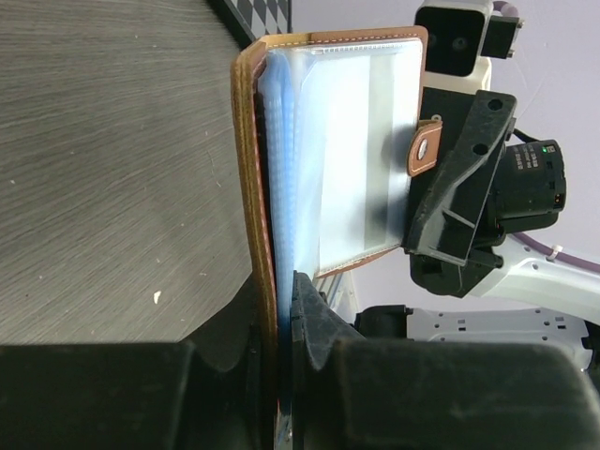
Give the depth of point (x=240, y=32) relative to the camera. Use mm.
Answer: 459 mm
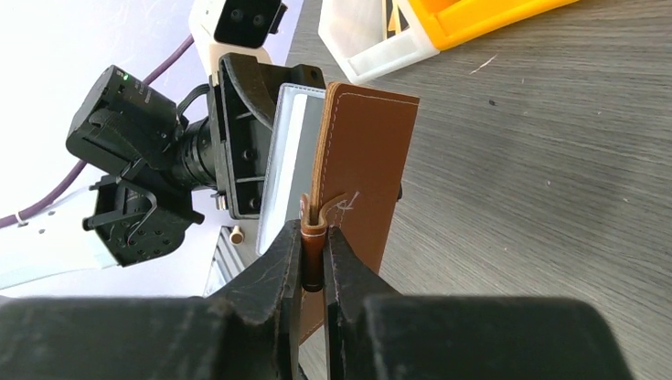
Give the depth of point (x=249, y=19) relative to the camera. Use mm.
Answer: 260 mm
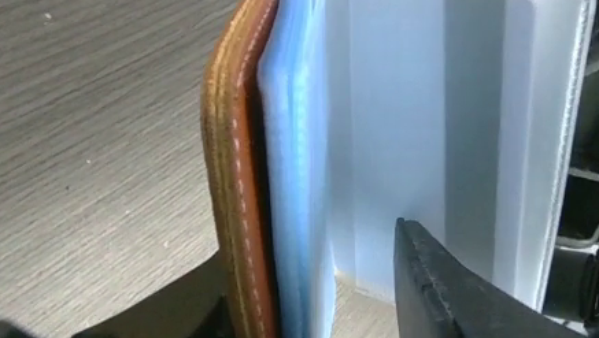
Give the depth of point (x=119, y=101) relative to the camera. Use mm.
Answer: 232 mm
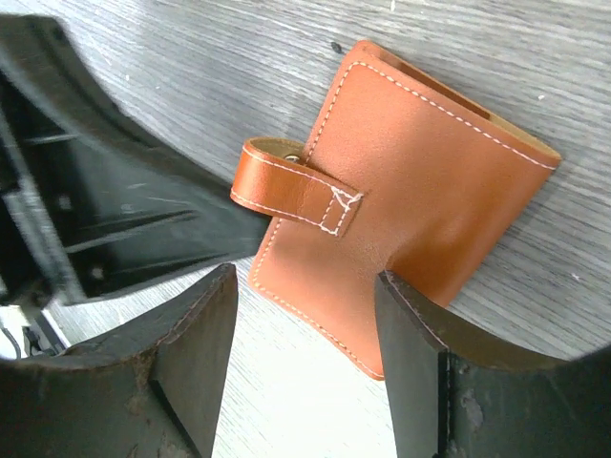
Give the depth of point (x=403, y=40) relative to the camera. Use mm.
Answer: 145 mm
